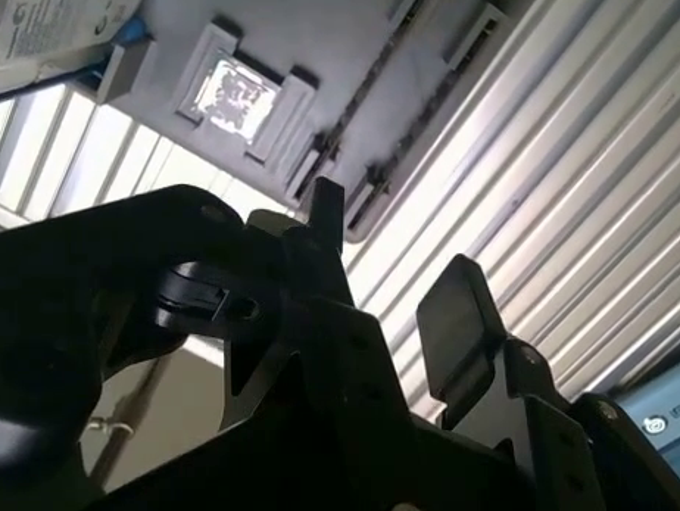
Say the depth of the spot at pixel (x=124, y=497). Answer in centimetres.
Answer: 6.2 cm
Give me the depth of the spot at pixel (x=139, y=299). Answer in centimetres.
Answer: 9.3 cm
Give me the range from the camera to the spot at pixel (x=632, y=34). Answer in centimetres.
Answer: 30.7 cm
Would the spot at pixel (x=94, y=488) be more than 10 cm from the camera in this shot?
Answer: no
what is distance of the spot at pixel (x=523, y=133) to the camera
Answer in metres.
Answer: 0.336 m
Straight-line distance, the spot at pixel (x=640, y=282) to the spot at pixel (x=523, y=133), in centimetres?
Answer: 13.4 cm
